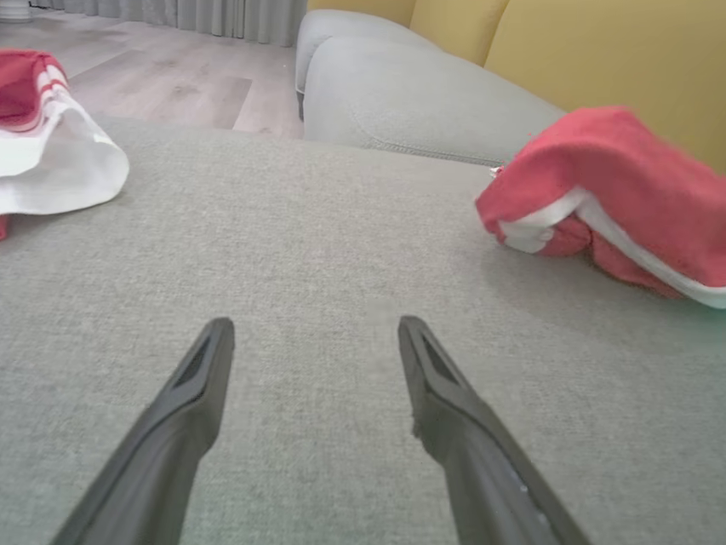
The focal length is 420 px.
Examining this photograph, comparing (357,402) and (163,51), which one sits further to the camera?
(163,51)

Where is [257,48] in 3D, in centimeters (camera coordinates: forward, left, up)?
(305.5, 77.1, 164.2)

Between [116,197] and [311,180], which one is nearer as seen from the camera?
[116,197]

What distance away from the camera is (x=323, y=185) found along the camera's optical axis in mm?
307

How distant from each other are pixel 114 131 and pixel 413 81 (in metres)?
0.645

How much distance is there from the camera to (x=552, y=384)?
0.635 feet

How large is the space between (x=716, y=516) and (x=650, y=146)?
0.171 meters

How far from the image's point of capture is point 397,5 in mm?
2547

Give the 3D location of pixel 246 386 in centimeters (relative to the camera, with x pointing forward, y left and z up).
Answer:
(15.5, 4.5, -4.4)

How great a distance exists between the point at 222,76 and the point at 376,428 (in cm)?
235.9

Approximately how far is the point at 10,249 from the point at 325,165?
22.7cm

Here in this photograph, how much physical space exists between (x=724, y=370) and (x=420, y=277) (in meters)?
0.165

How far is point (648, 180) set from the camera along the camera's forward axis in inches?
8.48

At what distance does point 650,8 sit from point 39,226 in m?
1.156

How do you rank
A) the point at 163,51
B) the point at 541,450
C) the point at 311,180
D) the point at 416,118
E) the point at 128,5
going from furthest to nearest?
the point at 128,5 → the point at 163,51 → the point at 416,118 → the point at 311,180 → the point at 541,450

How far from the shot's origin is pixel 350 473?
140mm

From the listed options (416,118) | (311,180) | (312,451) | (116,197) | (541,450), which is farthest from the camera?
(416,118)

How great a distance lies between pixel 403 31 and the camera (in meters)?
1.918

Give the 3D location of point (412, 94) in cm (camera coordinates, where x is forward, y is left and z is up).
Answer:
(75.7, -8.4, 30.8)

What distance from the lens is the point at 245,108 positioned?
1.739 meters

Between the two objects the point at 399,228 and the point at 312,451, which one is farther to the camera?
the point at 399,228

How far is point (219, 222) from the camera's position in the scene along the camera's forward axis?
235 millimetres

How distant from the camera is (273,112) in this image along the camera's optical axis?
177.1cm
